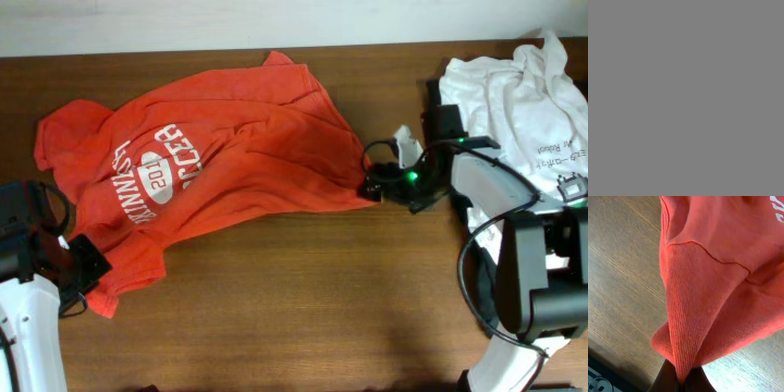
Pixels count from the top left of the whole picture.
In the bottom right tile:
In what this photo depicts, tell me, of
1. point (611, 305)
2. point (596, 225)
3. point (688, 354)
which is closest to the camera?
point (688, 354)

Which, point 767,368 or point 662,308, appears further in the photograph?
point 767,368

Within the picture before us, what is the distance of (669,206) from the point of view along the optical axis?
210 mm

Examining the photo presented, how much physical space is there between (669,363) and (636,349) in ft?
0.728

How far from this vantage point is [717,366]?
284 millimetres

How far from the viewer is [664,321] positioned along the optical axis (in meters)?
0.265

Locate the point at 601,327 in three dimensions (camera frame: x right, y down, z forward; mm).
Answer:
(-129, 51, 267)

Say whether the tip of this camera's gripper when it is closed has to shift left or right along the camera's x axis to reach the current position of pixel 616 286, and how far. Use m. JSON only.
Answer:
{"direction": "left", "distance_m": 0.098}

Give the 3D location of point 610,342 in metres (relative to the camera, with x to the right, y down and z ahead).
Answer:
(-0.117, 0.076, 0.273)

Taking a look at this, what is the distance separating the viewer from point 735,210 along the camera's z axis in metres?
0.219

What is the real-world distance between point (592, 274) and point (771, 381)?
0.327 metres

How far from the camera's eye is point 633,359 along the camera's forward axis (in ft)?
0.918

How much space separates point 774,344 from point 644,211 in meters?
0.272

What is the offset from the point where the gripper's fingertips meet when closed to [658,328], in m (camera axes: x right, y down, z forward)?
(-0.041, 0.018, 0.172)

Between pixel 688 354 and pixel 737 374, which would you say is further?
pixel 737 374

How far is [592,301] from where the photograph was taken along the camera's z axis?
0.844ft

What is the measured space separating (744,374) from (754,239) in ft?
0.692

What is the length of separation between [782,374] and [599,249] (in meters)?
0.341

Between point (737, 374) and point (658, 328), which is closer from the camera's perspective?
point (658, 328)

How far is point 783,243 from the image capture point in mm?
222

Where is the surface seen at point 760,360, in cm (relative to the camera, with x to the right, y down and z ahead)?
(12.0, 10.6, 28.2)

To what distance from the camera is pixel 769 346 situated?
27.7cm

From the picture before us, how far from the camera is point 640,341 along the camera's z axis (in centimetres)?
27.3

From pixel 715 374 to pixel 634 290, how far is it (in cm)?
18.6

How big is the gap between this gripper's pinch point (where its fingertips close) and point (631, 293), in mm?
181

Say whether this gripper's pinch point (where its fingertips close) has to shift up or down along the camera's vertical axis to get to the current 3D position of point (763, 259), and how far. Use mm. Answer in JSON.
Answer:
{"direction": "up", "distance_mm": 75}

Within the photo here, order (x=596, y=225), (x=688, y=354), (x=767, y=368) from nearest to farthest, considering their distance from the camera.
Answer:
(x=688, y=354)
(x=596, y=225)
(x=767, y=368)
